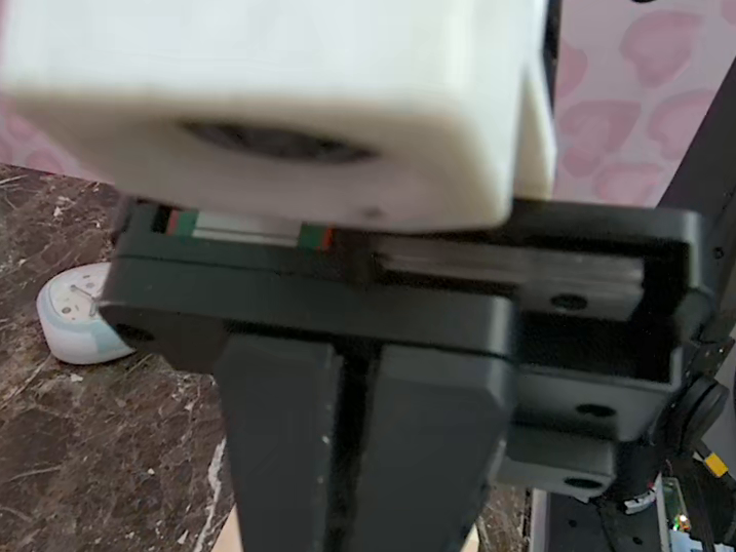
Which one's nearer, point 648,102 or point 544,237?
point 544,237
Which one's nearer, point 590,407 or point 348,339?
point 348,339
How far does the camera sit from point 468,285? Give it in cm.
11.5
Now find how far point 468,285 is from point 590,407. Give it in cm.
3.8
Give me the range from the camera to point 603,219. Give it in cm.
11.4
